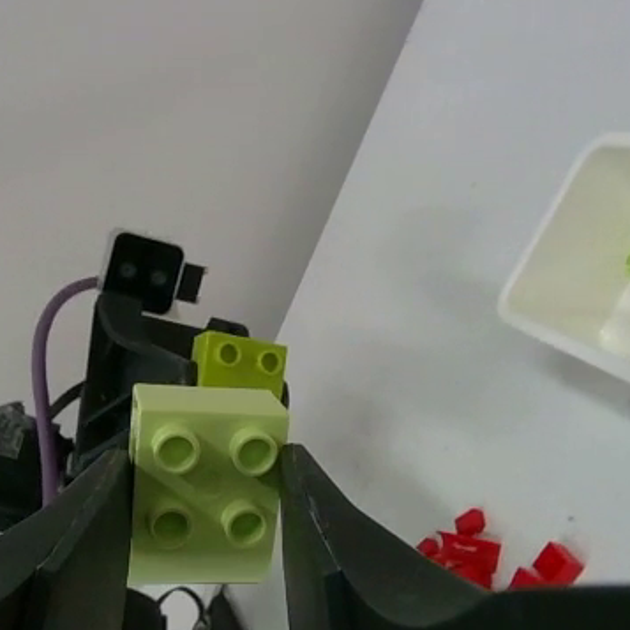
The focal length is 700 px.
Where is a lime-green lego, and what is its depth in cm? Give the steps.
Pixel: (207, 445)
Edges: (208, 580), (210, 388)
Span in the image = √((210 − 208)² + (580 − 388)²) = 192 px
Physical span ≈ 4.1 cm
Distance = focal length × physical span ÷ span in the image = 700 × 4.1 ÷ 192 = 14.9 cm
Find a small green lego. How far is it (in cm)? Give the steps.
Pixel: (232, 360)
Edges: (193, 356), (282, 370)
Span in the image = √((282 − 193)² + (370 − 356)²) = 90 px
Physical span ≈ 3.2 cm
Distance = focal length × physical span ÷ span in the image = 700 × 3.2 ÷ 90 = 24.9 cm
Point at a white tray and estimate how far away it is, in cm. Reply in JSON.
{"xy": [569, 295], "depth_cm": 34.6}
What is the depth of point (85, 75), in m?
0.72
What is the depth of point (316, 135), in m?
0.81
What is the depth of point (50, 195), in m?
0.73
